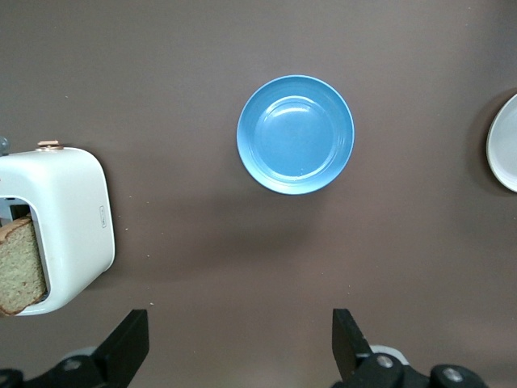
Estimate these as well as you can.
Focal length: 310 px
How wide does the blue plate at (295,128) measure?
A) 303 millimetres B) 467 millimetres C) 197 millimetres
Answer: C)
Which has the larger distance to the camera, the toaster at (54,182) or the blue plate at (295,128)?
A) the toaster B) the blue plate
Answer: B)
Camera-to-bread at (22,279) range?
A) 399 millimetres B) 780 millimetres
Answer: A)
